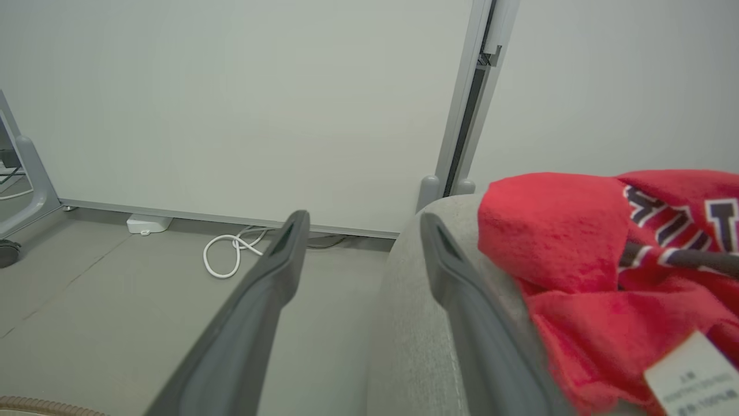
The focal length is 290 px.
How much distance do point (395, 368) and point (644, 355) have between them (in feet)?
0.477

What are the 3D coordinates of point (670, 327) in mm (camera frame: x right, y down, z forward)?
(126, 50, 109)

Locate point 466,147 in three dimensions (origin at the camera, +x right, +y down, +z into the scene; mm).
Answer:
(207, -124, 586)

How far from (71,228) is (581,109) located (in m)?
1.243

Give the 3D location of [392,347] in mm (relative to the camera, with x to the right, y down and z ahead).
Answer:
(21, 114, 227)

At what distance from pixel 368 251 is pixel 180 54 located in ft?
1.932

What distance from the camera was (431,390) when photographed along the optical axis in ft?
0.530

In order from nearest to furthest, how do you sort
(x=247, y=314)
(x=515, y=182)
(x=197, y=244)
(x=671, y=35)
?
(x=247, y=314) < (x=515, y=182) < (x=671, y=35) < (x=197, y=244)

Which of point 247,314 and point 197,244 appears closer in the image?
point 247,314

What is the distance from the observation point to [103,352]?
465 mm

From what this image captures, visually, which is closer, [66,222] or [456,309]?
[456,309]

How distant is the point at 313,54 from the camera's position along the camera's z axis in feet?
1.666

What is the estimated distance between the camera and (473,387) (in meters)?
0.061

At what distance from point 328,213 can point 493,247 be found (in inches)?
20.92

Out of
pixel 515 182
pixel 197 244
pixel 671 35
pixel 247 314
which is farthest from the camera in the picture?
pixel 197 244

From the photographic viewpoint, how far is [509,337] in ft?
0.197

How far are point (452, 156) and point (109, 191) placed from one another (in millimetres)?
828

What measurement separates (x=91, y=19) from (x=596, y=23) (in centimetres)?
90.1

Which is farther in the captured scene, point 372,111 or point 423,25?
point 372,111

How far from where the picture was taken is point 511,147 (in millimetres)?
576

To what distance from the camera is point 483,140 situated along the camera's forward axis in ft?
1.879

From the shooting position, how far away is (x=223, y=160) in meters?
0.624

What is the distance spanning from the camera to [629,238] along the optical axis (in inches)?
5.76
